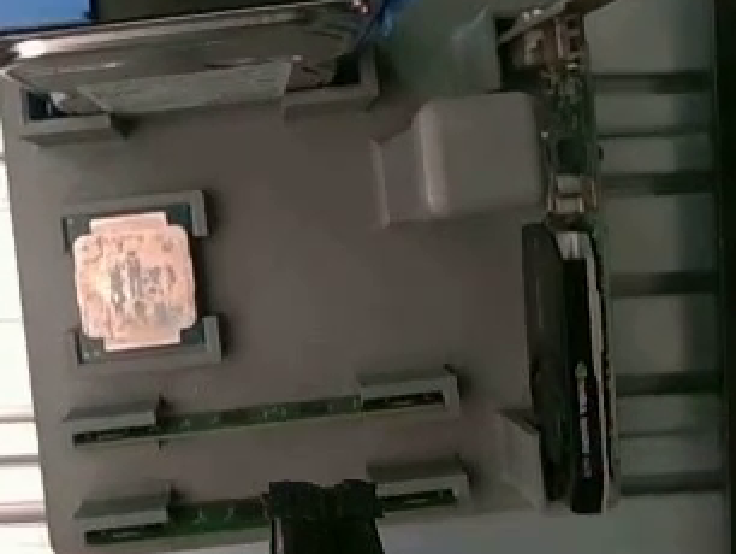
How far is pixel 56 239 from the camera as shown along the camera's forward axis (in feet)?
1.16

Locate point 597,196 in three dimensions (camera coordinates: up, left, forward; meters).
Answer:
(0.025, -0.069, 0.297)

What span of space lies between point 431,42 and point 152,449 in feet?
0.62

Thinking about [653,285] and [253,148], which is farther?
[653,285]

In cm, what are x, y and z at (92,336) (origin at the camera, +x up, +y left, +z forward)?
(-2.2, 10.2, 34.4)

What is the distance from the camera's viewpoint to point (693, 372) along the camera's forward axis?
0.39m

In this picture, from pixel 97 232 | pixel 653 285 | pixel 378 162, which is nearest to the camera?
pixel 97 232

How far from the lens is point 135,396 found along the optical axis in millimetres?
358

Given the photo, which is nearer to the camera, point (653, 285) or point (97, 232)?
point (97, 232)

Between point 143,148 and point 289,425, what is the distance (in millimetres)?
119

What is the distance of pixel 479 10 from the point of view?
1.212ft

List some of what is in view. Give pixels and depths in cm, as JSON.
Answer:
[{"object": "grey holder", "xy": [294, 258], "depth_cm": 36.3}, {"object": "ram stick", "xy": [222, 509], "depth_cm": 35.9}, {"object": "blue-railed hard drive", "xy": [174, 30], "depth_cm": 21.5}]

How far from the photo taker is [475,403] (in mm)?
374

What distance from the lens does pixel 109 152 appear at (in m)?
0.35

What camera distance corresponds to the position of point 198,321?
0.35 m

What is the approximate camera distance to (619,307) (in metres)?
0.39

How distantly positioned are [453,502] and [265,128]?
0.509 ft

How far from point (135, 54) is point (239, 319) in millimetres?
153
